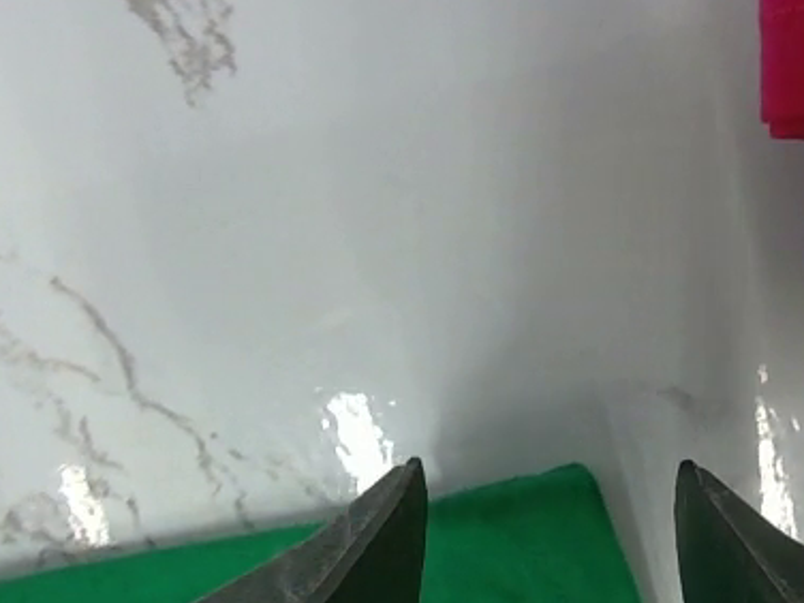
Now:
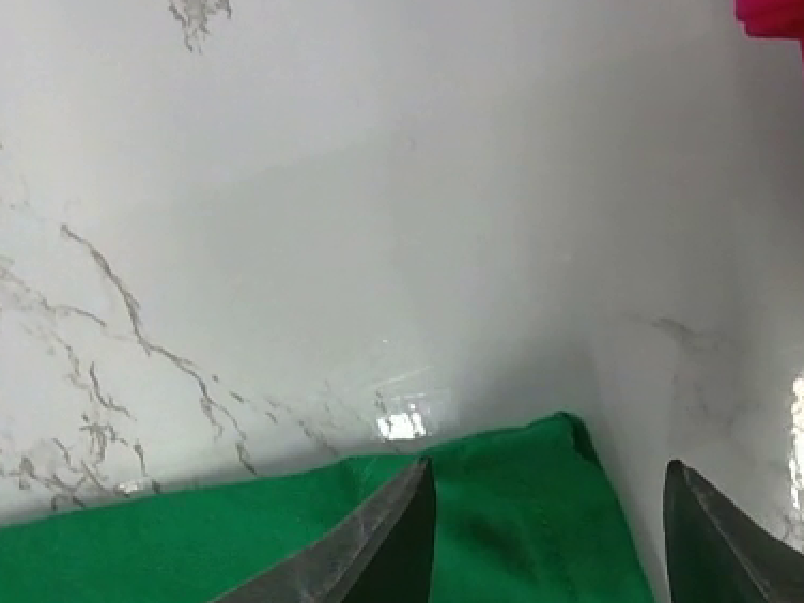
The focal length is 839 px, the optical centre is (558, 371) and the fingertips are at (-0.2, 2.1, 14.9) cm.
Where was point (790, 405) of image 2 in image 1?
[789, 476]
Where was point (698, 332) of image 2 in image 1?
[697, 400]
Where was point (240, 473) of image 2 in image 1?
[237, 529]
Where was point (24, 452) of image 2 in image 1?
[9, 505]
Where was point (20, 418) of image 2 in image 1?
[5, 471]
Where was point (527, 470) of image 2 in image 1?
[536, 525]
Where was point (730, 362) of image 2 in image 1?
[732, 433]
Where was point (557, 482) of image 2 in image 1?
[566, 537]
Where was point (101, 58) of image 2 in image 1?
[96, 109]
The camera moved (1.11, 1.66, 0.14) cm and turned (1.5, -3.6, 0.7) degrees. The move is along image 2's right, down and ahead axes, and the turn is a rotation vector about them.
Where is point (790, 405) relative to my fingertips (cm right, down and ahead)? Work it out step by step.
Match in image 1: (789, 476)
Lens distortion: small
Without the rotation = (789, 476) rotated by (-1.5, 3.6, -0.7) degrees = (849, 497)
Disparity in y = 497 − 405 = 92 px
Pixels from centre = 497 − 371 = 126 px
Depth = (focal length × move down − pixels from centre × move ahead) / disparity = (839 × 1.66 − 126 × 0.14) / 92 = (1392.74 − 17.64) / 92 = 1375.1 / 92 = 14.9 cm
Right of the camera = (x − centre x) × depth / focal length = (790 − 558) × 14.9 / 839 = 4.1 cm
Down from the camera = (y − centre y) × depth / focal length = (405 − 371) × 14.9 / 839 = 0.6 cm
From the fingertips = (right, down, depth) − fingertips = (4.1, 0.6, 14.9) − (-0.2, 2.1, 14.9) = (4.3, -1.5, 0.0) cm
Is that point where the fingertips would close? maybe
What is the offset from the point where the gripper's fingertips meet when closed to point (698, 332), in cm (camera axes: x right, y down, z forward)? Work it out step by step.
Match in image 1: (697, 400)
Lens distortion: small
Without the rotation = (697, 400) rotated by (-1.5, 3.6, -0.7) degrees = (753, 420)
Disparity in y = 420 − 332 = 88 px
Pixels from centre = 420 − 371 = 49 px
Depth = (focal length × move down − pixels from centre × move ahead) / disparity = (839 × 1.66 − 49 × 0.14) / 88 = (1392.74 − 6.86) / 88 = 1385.88 / 88 = 15.7 cm
Right of the camera = (x − centre x) × depth / focal length = (698 − 558) × 15.7 / 839 = 2.6 cm
Down from the camera = (y − centre y) × depth / focal length = (332 − 371) × 15.7 / 839 = -0.7 cm
From the fingertips = (right, down, depth) − fingertips = (2.6, -0.7, 15.7) − (-0.2, 2.1, 14.9) = (2.8, -2.8, 0.8) cm
Is that point where the fingertips would close? no
